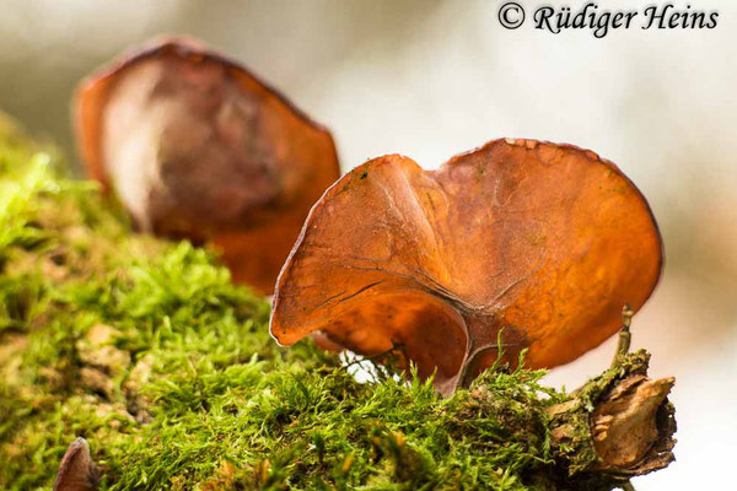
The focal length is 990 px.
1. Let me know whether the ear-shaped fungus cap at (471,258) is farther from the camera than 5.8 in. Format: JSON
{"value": false}
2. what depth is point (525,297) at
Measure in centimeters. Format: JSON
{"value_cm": 11.7}
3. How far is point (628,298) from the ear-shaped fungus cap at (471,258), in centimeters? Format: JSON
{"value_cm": 2.3}
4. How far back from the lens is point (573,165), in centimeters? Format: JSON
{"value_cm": 11.7}
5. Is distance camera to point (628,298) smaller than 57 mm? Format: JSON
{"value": false}
